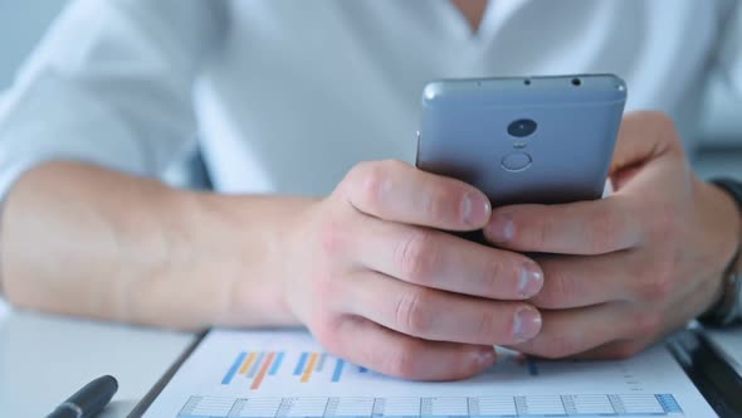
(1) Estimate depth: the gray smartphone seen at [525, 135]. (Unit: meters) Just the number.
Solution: 0.434
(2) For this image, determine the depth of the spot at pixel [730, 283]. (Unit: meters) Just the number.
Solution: 0.531
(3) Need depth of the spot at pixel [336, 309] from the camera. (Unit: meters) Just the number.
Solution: 0.482
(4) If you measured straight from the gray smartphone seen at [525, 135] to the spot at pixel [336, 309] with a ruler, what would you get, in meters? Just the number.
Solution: 0.113
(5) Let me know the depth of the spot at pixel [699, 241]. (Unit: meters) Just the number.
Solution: 0.506
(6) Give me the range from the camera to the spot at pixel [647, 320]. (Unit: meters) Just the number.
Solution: 0.487
